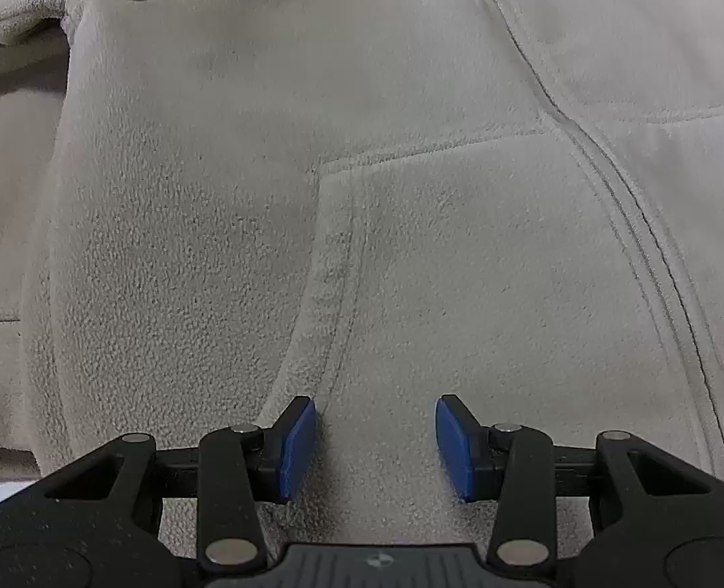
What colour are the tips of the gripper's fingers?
Blue

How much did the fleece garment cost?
Can't tell from the photo.

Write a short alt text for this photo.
Robot gripper above a fleece garment with a pocket

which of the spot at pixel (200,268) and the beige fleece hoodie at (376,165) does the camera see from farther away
beige fleece hoodie at (376,165)

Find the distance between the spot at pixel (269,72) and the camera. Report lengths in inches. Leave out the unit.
9.0

